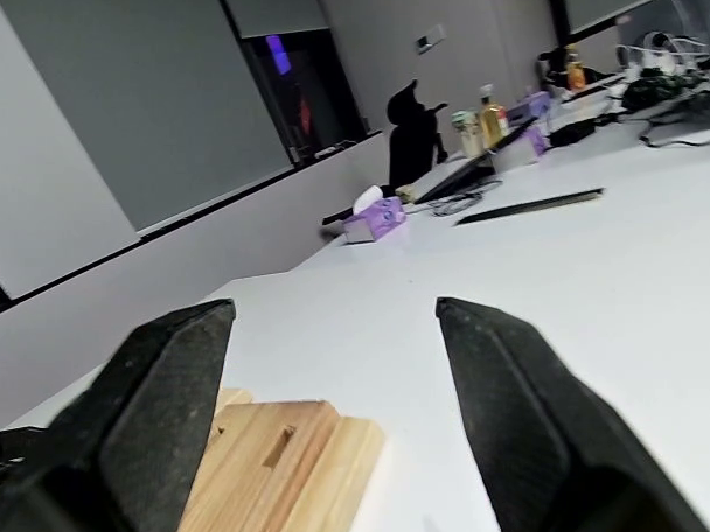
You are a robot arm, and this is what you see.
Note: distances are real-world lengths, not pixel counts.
How far is it from point <228, 527> over to point <687, 259>? Tell me briefly.
Answer: roughly 0.420 m
Tell which is farther away: point <143, 454> or point <565, 149>. Tell me briefly.
Answer: Probably point <565, 149>.
Report the depth value at point <687, 259>. Tell me briefly.
Answer: About 0.313 m.
What depth does the camera see point <498, 483> at? Tell me briefly.
Answer: 0.068 m from the camera.
Tell me if point <12, 288> is nearer to the camera than 2 m. Reply YES or NO.
Answer: YES
